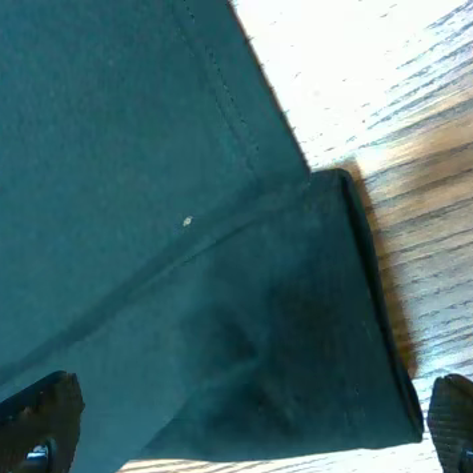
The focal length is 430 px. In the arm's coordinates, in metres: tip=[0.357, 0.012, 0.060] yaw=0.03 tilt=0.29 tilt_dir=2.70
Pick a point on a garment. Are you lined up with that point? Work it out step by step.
Garment: at (93, 231)
Going straight down, the gripper lands at: (304, 280)
Gap right in the image ≈ -0.089 m
Gap up in the image ≈ 0.011 m
Image right, in the arm's axes = (cos(yaw), sin(yaw)) = (cos(0.03), sin(0.03)) = (1.000, 0.030)
Image up, in the arm's axes = (-sin(yaw), cos(yaw)) = (-0.030, 1.000)
Move = gap right · image right + gap up · image up = -0.089 · (1.000, 0.030) + 0.011 · (-0.030, 1.000) = (-0.089, 0.008) m
Goal = tip + move = (0.357, 0.012) + (-0.089, 0.008) = (0.268, 0.020) m
Distance to move = √((-0.089)² + 0.008²) = 0.089 m
Lined up (within 0.02 m)? 0.089 ≥ 0.02, so no
